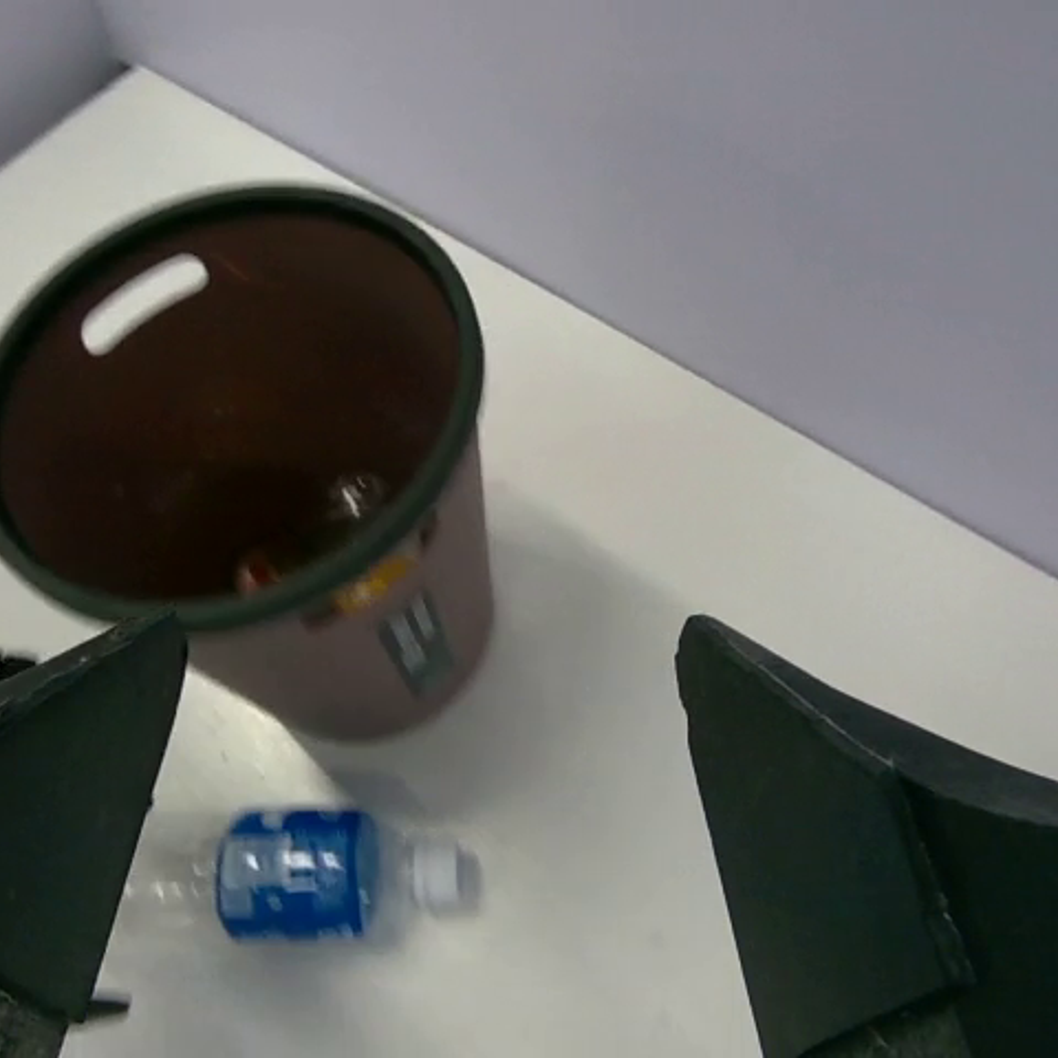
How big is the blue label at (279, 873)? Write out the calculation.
Physical span ≈ 7.6 cm
Endpoints: (217, 873), (375, 873)
Span in the image = 375 − 217 = 158 px
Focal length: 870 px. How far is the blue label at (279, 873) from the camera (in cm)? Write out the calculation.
Distance = focal length × physical span / span in the image = 870 × 7.6 / 158 = 41.8 cm
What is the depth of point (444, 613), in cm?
37.2
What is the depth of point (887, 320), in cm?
43.4
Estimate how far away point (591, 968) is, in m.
0.43
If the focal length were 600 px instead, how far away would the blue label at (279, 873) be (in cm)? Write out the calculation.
Distance = focal length × physical span / span in the image = 600 × 7.6 / 158 = 28.9 cm
